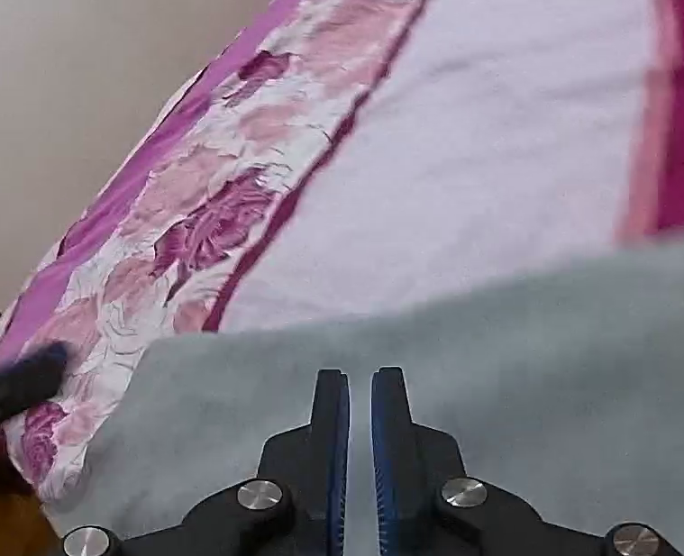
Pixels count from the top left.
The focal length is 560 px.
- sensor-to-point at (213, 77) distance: 708 millimetres
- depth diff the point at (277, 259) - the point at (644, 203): 132 millimetres
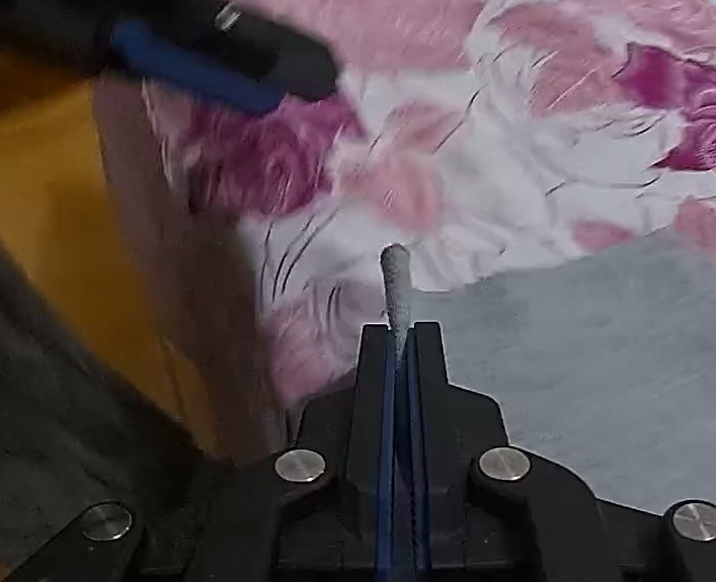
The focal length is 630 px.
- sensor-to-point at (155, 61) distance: 163 millimetres
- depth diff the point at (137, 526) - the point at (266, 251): -129 millimetres
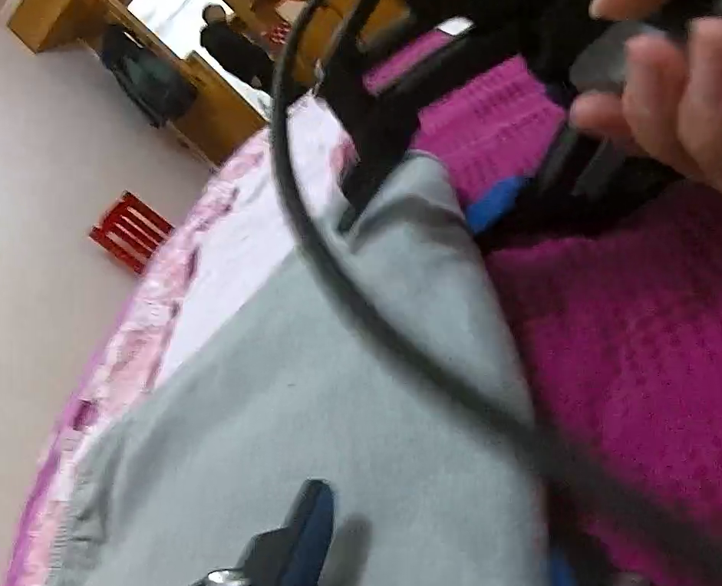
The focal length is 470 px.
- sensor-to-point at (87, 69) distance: 2635 millimetres
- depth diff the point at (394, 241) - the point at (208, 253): -388 millimetres
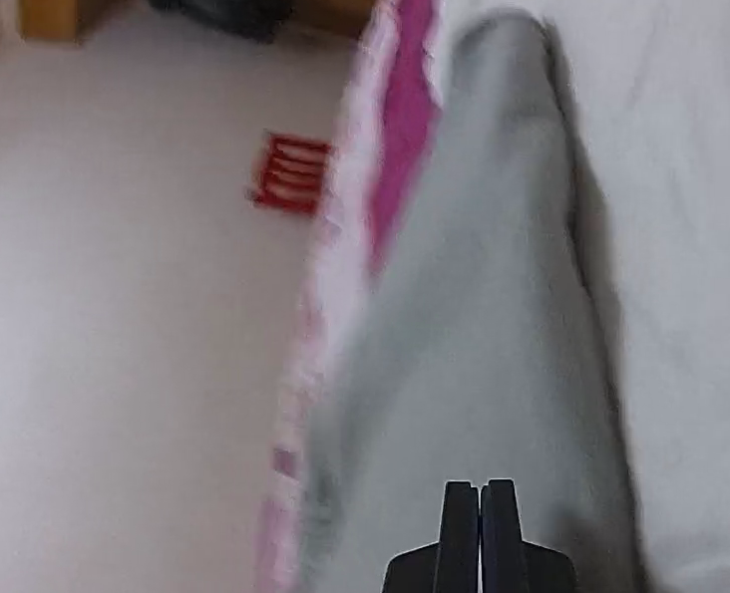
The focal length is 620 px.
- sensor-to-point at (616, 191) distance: 130 millimetres
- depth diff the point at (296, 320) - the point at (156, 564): 612 millimetres
